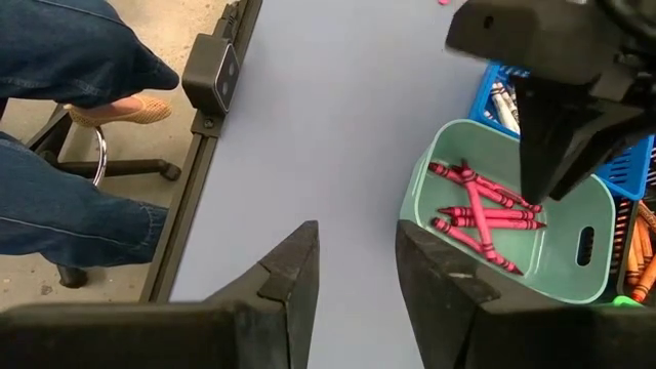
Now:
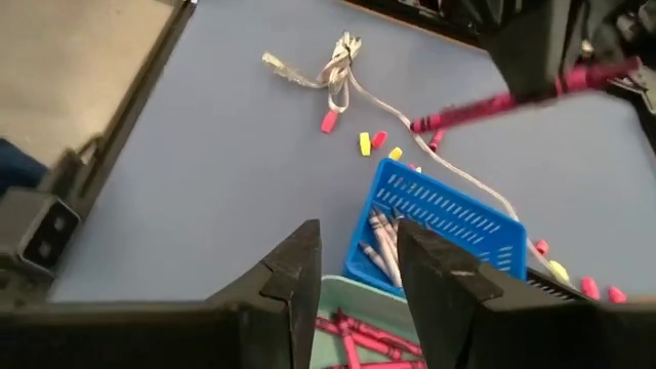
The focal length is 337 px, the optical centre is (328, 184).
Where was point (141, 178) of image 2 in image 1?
[278, 41]
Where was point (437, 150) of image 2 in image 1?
hidden
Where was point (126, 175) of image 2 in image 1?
[265, 38]
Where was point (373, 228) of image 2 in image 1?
[492, 93]
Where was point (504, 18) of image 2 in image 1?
moved
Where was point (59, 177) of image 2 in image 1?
[225, 30]
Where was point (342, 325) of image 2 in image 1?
[466, 172]
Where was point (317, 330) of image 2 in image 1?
[438, 178]
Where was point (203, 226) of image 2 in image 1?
[335, 85]
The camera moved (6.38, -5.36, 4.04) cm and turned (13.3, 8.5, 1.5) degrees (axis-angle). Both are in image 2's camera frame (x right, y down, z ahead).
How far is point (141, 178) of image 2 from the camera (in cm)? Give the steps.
In image 1: (278, 41)
Lens distortion: small
With the camera's turn undone = (278, 41) rotated by (-13.3, -8.5, -1.5) degrees = (228, 125)
Disparity in x = 228 - 141 = 87 px
Pixels from centre = 228 - 328 = -100 px
Depth = (focal length × move right - pixels from centre × move ahead) / disparity = (337 × 6.38 - (-100) × 4.04) / 87 = (2150.06 - (-404)) / 87 = 2554.06 / 87 = 29.4 cm
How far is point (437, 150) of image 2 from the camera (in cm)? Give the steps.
In image 1: hidden, so can't triangulate
Estimated depth ≈ 40.1 cm
